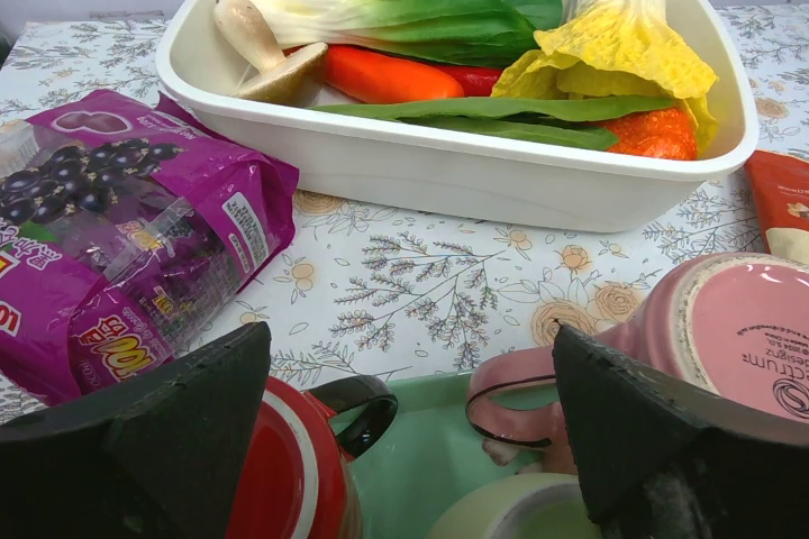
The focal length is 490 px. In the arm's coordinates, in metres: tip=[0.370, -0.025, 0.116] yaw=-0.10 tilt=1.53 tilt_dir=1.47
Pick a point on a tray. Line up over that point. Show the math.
Tray: at (432, 449)
Going straight down, the gripper lands at: (398, 443)
Gap right in the image ≈ 0.015 m
Gap up in the image ≈ -0.002 m
Image right, in the arm's axes = (cos(yaw), sin(yaw)) = (cos(-0.10), sin(-0.10)) = (0.995, -0.100)
Image up, in the arm's axes = (-sin(yaw), cos(yaw)) = (0.100, 0.995)
Move = gap right · image right + gap up · image up = 0.015 · (0.995, -0.100) + (-0.002) · (0.100, 0.995) = (0.015, -0.003) m
Target = tip + move = (0.370, -0.025) + (0.015, -0.003) = (0.385, -0.028) m
Distance to move = √(0.015² + (-0.003)²) = 0.015 m
Lined up to begin with (within 0.02 m)? 0.015 < 0.02, so yes
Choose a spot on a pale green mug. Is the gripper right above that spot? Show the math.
Pale green mug: at (502, 514)
Going straight down, the gripper lands at: (398, 443)
Gap right in the image ≈ 0.024 m
Gap up in the image ≈ -0.051 m
Image right, in the arm's axes = (cos(yaw), sin(yaw)) = (cos(-0.10), sin(-0.10)) = (0.995, -0.100)
Image up, in the arm's axes = (-sin(yaw), cos(yaw)) = (0.100, 0.995)
Move = gap right · image right + gap up · image up = 0.024 · (0.995, -0.100) + (-0.051) · (0.100, 0.995) = (0.019, -0.053) m
Target = tip + move = (0.370, -0.025) + (0.019, -0.053) = (0.389, -0.078) m
Distance to move = √(0.019² + (-0.053)²) = 0.056 m
Lined up (within 0.02 m)? 0.056 ≥ 0.02, so no
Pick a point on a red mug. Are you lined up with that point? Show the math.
Red mug: at (294, 477)
Going straight down, the gripper lands at: (398, 443)
Gap right in the image ≈ -0.031 m
Gap up in the image ≈ -0.038 m
Image right, in the arm's axes = (cos(yaw), sin(yaw)) = (cos(-0.10), sin(-0.10)) = (0.995, -0.100)
Image up, in the arm's axes = (-sin(yaw), cos(yaw)) = (0.100, 0.995)
Move = gap right · image right + gap up · image up = -0.031 · (0.995, -0.100) + (-0.038) · (0.100, 0.995) = (-0.035, -0.035) m
Target = tip + move = (0.370, -0.025) + (-0.035, -0.035) = (0.335, -0.060) m
Distance to move = √((-0.035)² + (-0.035)²) = 0.049 m
Lined up (within 0.02 m)? 0.049 ≥ 0.02, so no
